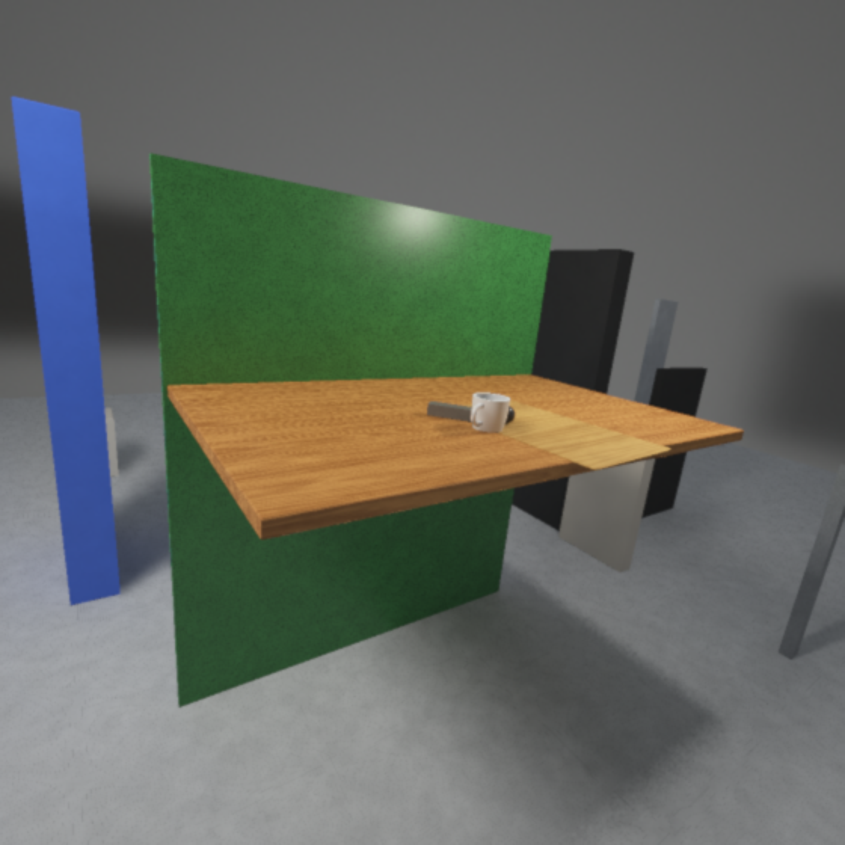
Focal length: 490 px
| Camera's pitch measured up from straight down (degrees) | 75 |
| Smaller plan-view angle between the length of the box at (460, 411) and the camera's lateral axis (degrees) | 16 |
